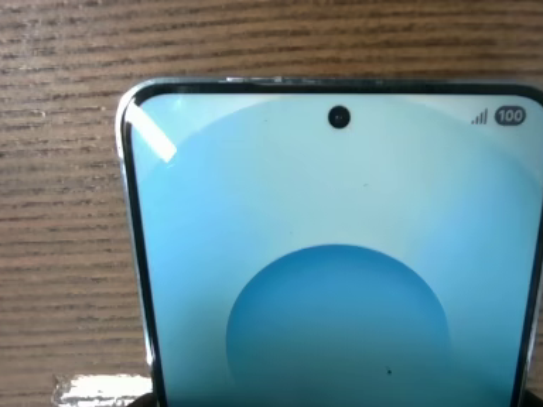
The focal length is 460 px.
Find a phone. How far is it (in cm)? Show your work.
Pixel: (342, 198)
Edges: (140, 293), (539, 293)
Span in the image = 539 - 140 = 399 px
Physical span ≈ 6.8 cm
Depth = focal length × physical span / span in the image = 460 × 6.8 / 399 = 7.8 cm
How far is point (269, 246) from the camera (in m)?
0.074
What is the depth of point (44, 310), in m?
0.091
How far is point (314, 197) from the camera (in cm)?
7.2
